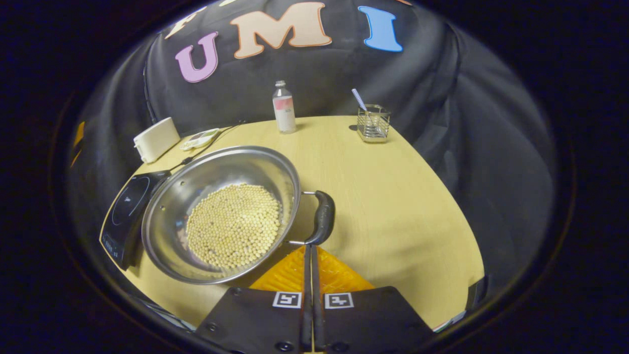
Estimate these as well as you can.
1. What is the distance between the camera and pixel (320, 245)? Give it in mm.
roughly 207 mm
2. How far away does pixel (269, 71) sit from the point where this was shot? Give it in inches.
roughly 19 in
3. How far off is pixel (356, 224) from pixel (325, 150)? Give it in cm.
roughly 24 cm
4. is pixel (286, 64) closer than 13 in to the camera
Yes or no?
no
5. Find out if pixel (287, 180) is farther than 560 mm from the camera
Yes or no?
no
